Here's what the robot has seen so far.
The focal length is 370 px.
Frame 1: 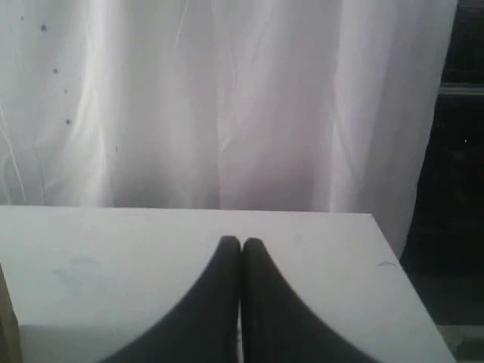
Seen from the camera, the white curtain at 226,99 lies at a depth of 71.2cm.
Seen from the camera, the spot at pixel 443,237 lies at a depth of 200.6cm.
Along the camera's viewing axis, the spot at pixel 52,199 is 83.4cm out.
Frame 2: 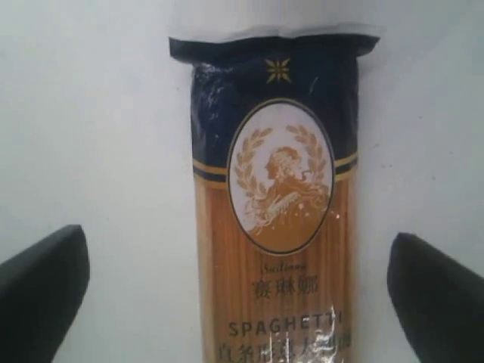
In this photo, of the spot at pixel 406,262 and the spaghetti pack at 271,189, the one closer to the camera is the spot at pixel 406,262.
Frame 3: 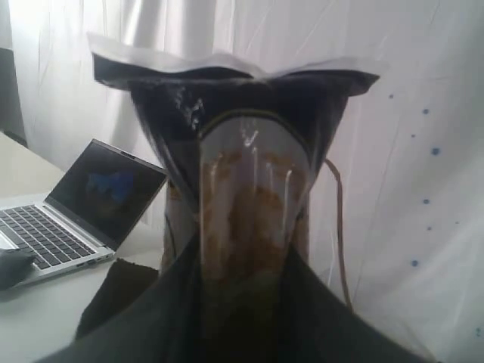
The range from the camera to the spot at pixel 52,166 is 123.5cm.
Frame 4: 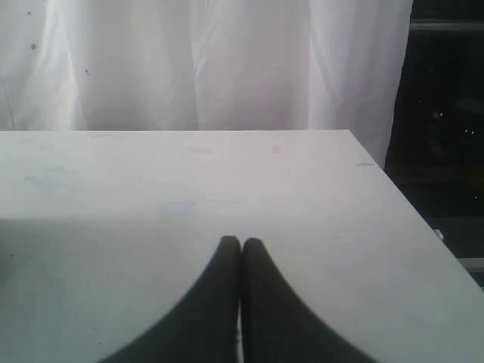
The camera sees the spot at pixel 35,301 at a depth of 35.2cm.
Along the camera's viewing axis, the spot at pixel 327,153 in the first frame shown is 73.6cm out.
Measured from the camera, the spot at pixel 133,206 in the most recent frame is 50.0cm away.
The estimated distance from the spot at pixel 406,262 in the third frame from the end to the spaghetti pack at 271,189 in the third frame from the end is 8.1cm.
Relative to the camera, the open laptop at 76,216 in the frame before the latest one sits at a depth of 87.6cm.
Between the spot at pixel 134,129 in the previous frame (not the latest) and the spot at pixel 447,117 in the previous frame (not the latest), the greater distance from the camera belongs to the spot at pixel 134,129 in the previous frame (not the latest).
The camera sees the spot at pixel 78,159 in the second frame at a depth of 21.6cm.
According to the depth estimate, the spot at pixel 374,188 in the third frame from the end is 21.8cm from the camera.
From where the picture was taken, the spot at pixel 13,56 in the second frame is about 20.9cm away.
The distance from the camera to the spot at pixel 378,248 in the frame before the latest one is 61.2cm.
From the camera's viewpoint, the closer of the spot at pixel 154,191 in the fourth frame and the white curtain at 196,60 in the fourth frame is the spot at pixel 154,191 in the fourth frame.
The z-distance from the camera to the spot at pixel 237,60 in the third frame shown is 73.1cm.
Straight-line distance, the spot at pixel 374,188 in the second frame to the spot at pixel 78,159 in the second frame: 17.2cm.
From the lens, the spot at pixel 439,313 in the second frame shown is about 9.4cm away.
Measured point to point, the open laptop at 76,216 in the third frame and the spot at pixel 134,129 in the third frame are 28.8cm apart.
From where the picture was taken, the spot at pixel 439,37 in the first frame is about 62.6cm away.
